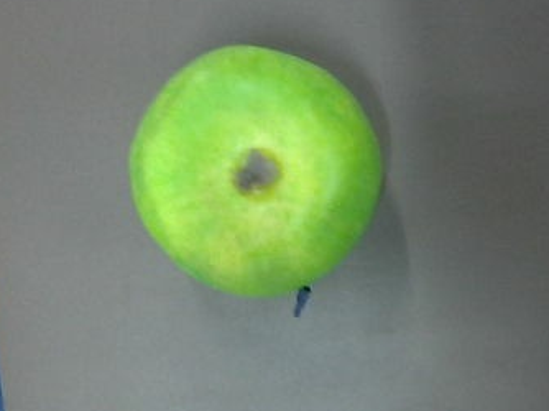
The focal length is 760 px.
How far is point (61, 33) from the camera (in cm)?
28.3
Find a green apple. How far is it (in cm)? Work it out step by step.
Pixel: (257, 163)
Endpoints: (168, 83), (342, 257)
Span in pixels = sqrt((342 - 168)^2 + (257 - 83)^2) = 246 px
Physical span ≈ 7.4 cm
Distance = focal length * physical span / span in pixels = 760 * 7.4 / 246 = 22.9 cm
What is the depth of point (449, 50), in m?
0.278
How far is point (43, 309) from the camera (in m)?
0.290
